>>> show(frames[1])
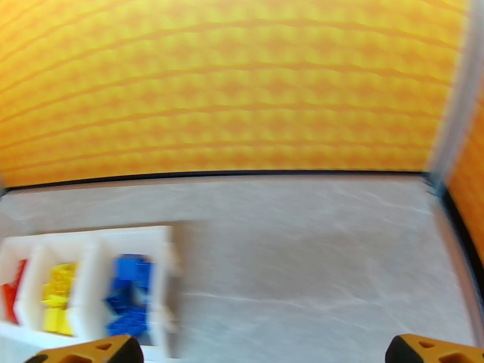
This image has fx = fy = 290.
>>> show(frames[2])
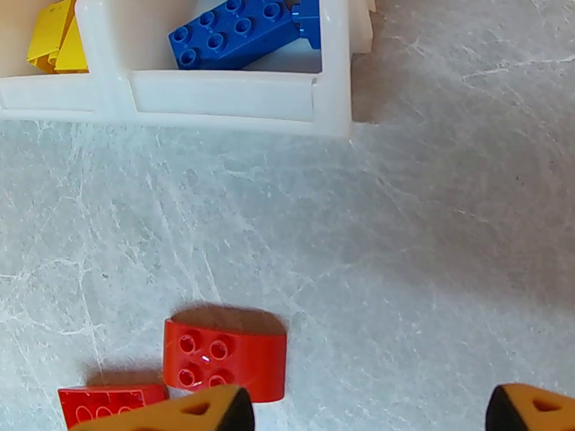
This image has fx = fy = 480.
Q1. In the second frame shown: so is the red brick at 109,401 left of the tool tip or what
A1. yes

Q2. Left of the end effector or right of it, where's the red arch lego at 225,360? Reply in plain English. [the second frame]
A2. For alignment with the red arch lego at 225,360, the direction of travel is left.

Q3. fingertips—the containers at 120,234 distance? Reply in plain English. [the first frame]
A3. The straight-line distance between the gripper tips and the containers at 120,234 is 34.5 centimeters.

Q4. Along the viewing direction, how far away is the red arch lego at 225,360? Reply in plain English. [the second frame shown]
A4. Relative to the camera, the red arch lego at 225,360 sits at a depth of 19.0 centimeters.

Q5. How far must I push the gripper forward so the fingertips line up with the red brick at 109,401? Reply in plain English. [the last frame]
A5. Projected onto the approach axis, the distance from the fingertips to the red brick at 109,401 comes to 5.5 centimeters.

